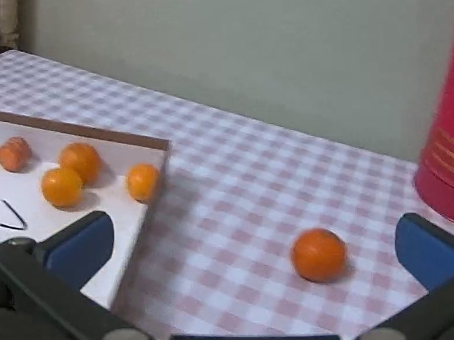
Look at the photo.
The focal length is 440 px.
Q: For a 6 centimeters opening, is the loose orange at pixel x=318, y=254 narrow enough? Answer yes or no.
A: Yes
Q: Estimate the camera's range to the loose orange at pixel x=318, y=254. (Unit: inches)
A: About 11.8 inches
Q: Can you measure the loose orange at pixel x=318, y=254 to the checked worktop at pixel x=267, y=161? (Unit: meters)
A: About 0.185 meters
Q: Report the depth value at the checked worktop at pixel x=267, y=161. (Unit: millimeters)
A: About 475 millimeters
